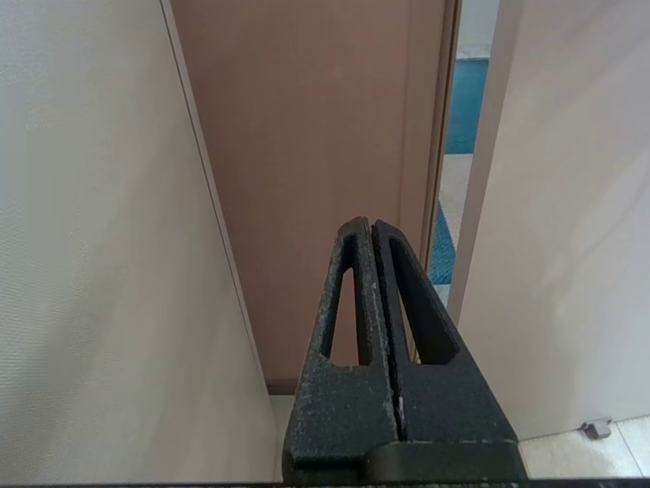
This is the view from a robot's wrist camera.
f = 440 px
- the spot at pixel (x=573, y=327) distance from viewpoint: 69.2 cm
- farther from camera (the spot at pixel (x=591, y=167) vs the spot at pixel (x=527, y=366)): the spot at pixel (x=527, y=366)
- camera depth of the spot at pixel (x=604, y=341): 72.4 cm
- the spot at pixel (x=430, y=175) depth: 62.0 cm
- range to the spot at pixel (x=509, y=169): 51.0 cm
- the spot at pixel (x=256, y=74) observed depth: 55.7 cm
